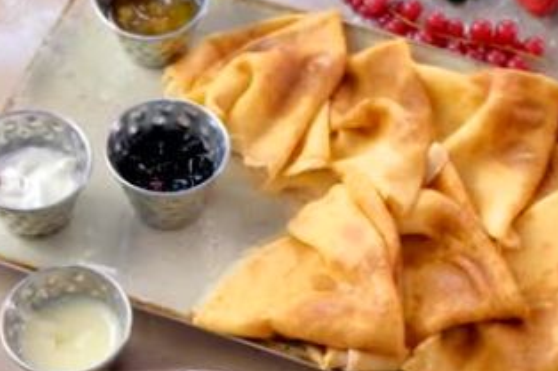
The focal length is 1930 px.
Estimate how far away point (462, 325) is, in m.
0.843
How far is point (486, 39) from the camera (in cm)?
94.7
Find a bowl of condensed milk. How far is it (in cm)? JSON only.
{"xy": [66, 325], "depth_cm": 84.4}
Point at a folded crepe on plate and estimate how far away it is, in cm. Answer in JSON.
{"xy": [546, 323], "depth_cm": 83.6}
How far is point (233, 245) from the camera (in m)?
0.878
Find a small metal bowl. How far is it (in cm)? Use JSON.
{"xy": [50, 293], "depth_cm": 84.5}
